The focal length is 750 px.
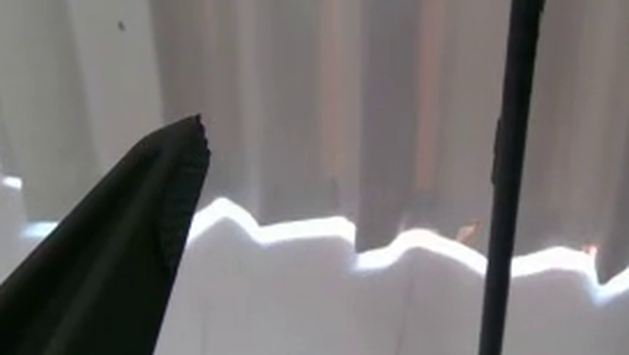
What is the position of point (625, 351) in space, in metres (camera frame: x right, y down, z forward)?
(0.461, 0.260, 1.056)

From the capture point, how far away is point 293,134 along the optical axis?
1295mm

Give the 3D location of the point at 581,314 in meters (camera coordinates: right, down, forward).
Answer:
(0.417, 0.216, 1.122)

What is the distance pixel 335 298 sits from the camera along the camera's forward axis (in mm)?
1170

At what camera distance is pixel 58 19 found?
126.9cm

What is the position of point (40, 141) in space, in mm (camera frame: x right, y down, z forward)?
(-469, -62, 1387)

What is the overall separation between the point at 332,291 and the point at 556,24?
53.9 cm

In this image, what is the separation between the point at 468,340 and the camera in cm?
109.1

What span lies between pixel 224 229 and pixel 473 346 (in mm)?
477

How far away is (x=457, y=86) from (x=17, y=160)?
0.79 metres

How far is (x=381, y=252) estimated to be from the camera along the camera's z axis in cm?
125.6

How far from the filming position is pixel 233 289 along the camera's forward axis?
3.934 feet

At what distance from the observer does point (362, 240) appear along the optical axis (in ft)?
4.23

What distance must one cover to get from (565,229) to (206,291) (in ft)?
2.01

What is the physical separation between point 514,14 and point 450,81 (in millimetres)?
620

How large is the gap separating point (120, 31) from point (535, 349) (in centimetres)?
81.6

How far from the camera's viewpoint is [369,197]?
1.30 meters

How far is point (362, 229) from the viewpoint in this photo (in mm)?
1311
